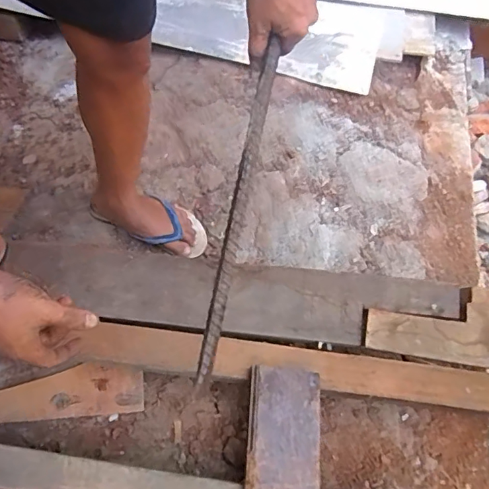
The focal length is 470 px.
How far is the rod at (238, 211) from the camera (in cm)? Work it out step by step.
Edge pixels: (276, 35), (201, 387)
Actual size ≈ 41.4 cm
Size in the image = √((276 - 201)² + (387 - 35)²) = 360 px
Depth = focal length · actual size / size in the image = 470 · 41.4 / 360 = 54.0 cm
